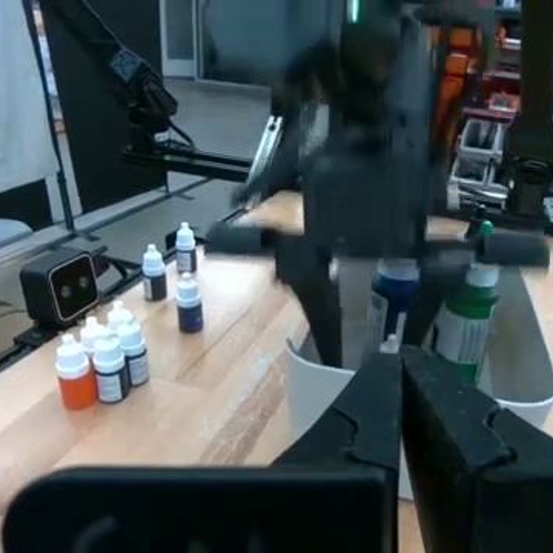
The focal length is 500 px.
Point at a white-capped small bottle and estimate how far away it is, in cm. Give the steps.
Position in the image: (154, 268)
Opposite edges: (151, 244), (156, 299)
Size in the image = √((156 - 151)² + (299 - 244)²) = 55 px
Physical size ≈ 4.8 cm
Depth = focal length × physical size / size in the image = 500 × 4.8 / 55 = 43.6 cm
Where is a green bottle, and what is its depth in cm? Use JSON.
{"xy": [461, 329], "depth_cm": 32.2}
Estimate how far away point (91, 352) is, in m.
0.303
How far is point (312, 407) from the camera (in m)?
0.244
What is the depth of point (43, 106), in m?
2.168
